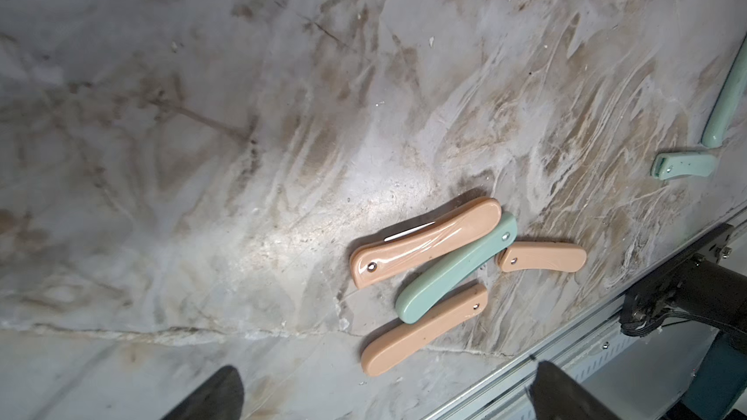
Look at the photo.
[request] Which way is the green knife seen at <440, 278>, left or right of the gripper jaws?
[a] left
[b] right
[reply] b
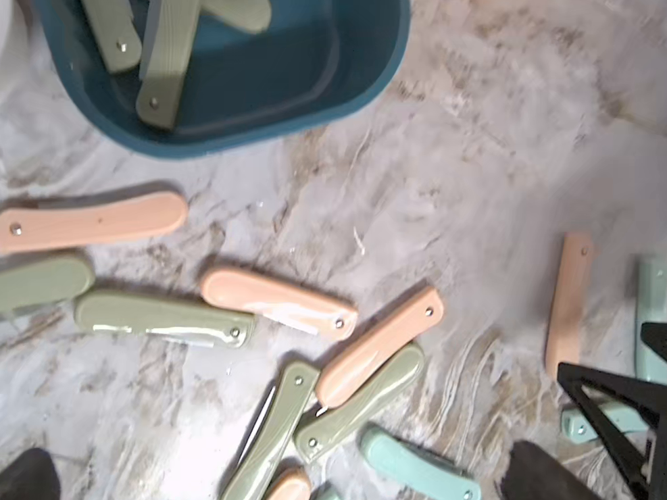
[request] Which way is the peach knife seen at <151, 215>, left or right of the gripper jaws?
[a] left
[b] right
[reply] a
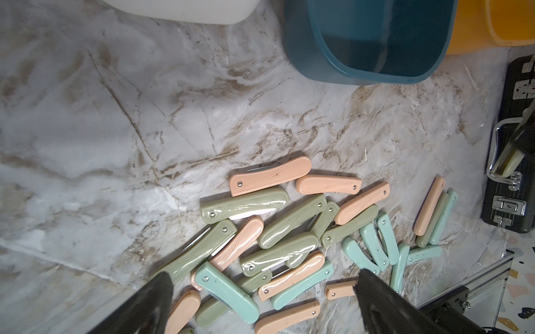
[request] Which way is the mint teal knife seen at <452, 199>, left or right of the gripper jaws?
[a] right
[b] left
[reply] a
